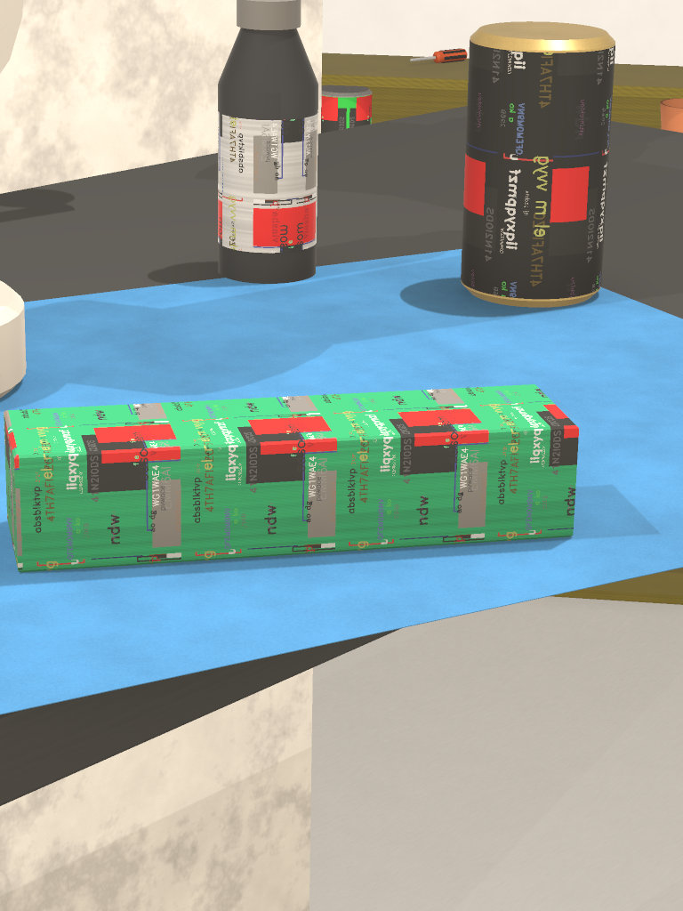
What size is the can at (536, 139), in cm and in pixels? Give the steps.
Actual size ≈ 13.1 cm
Opposite edges: (528, 306), (543, 21)
Size in the image = √((543 − 528)² + (306 − 21)²) = 285 px
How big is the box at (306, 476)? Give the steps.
Actual size ≈ 18.6 cm
Opposite edges: (7, 491), (576, 463)
Size in the image = √((576 − 7)² + (491 − 463)²) = 570 px
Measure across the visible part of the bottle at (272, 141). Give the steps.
Actual size ≈ 4.6 cm
Opposite edges: (218, 141), (317, 141)
Size in the image = 317 − 218 = 99 px
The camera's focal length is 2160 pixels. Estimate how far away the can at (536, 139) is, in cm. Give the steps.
Distance = focal length × actual size / size in the image = 2160 × 13.1 / 285 = 99.3 cm
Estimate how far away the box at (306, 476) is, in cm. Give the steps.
Distance = focal length × actual size / size in the image = 2160 × 18.6 / 570 = 70.5 cm
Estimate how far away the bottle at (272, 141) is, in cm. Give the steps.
Distance = focal length × actual size / size in the image = 2160 × 4.6 / 99 = 100.4 cm
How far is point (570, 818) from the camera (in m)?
2.346
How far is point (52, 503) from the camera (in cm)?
67.7
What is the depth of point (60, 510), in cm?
67.8
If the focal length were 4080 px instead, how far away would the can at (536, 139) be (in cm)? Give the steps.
Distance = focal length × actual size / size in the image = 4080 × 13.1 / 285 = 187.5 cm
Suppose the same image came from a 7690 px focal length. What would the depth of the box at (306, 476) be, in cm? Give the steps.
Distance = focal length × actual size / size in the image = 7690 × 18.6 / 570 = 250.9 cm
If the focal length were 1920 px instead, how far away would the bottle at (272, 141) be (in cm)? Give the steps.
Distance = focal length × actual size / size in the image = 1920 × 4.6 / 99 = 89.2 cm
